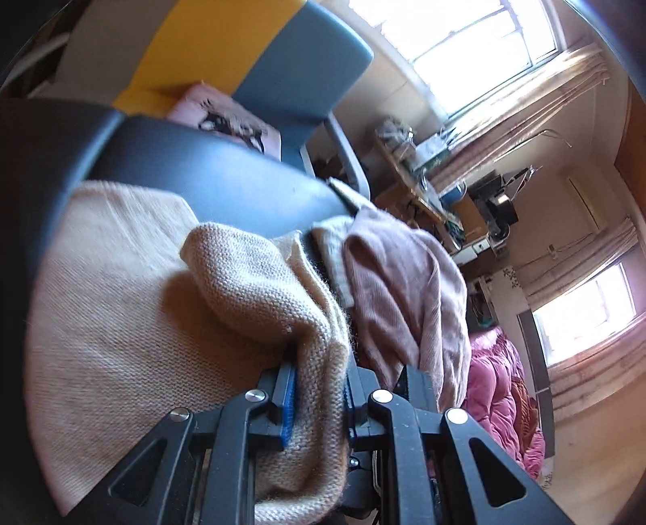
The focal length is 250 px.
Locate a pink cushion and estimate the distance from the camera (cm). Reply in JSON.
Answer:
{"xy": [234, 117], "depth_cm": 60.8}

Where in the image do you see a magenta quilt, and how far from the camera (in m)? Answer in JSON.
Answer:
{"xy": [501, 384], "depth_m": 0.923}

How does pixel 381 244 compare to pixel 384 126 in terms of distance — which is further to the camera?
pixel 384 126

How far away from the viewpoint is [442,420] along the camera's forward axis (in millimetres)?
65

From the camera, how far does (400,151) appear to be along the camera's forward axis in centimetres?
108.8

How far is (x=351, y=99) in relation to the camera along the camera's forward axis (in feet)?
3.174

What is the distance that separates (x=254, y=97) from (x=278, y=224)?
61.3 centimetres

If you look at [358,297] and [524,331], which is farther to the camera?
[524,331]

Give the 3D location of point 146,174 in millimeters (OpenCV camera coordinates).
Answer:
(-212, -130, 234)

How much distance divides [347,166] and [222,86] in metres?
0.493

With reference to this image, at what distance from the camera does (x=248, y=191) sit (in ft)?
1.117

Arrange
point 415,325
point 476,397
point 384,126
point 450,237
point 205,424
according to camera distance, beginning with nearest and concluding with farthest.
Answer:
point 205,424 → point 415,325 → point 476,397 → point 384,126 → point 450,237

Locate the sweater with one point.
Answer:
[259, 283]

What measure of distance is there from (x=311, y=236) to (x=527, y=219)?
2.584 metres

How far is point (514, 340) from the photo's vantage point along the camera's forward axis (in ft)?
6.332

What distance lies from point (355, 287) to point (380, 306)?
0.046 meters

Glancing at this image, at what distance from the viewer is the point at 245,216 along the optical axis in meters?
0.317

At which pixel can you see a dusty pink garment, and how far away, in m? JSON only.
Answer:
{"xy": [396, 291], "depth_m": 0.376}

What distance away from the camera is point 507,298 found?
203.1 centimetres

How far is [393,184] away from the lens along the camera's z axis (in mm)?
1240

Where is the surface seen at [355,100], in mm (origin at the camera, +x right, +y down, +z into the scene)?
(185, -871, 977)
